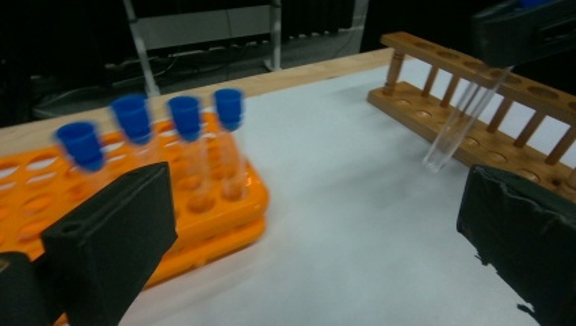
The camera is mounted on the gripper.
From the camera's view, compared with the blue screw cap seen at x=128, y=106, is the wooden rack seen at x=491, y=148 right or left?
right

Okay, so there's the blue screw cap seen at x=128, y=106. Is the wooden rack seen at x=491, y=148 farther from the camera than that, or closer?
farther

